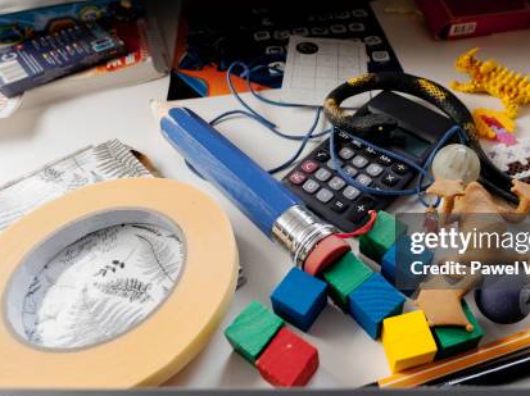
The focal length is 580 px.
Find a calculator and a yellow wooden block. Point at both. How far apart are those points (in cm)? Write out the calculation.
Calculator: pixel (367, 163), depth ~ 30.4 cm
Yellow wooden block: pixel (407, 341), depth ~ 22.6 cm
Offset across the image ~ 7.0 cm
Depth offset = 30.4 - 22.6 = 7.8 cm
Total distance = sqrt(offset across the image**2 + depth offset**2) = sqrt(7.0**2 + 7.8**2) = 10.5 cm
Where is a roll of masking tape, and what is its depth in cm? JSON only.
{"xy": [95, 291], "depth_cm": 24.3}
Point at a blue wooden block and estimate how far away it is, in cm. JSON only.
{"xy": [375, 304], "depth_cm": 24.0}
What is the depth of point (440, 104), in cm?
33.3
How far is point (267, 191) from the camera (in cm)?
27.4
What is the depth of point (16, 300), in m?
0.235
